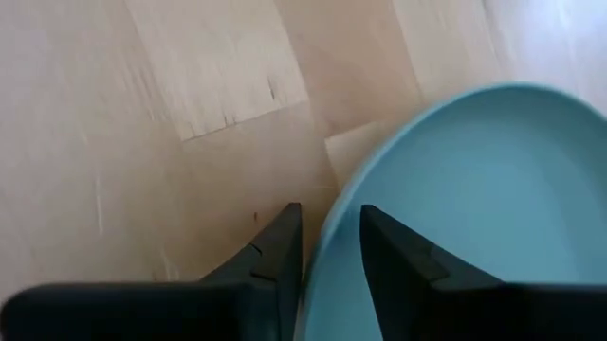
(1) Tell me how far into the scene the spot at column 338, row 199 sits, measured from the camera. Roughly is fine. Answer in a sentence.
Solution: Measured from the camera, the spot at column 338, row 199 is 11 centimeters away.
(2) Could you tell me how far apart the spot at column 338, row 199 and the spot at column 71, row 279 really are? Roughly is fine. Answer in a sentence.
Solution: The direct distance between the spot at column 338, row 199 and the spot at column 71, row 279 works out to 9 centimeters.
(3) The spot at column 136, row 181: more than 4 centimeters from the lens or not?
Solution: Yes.
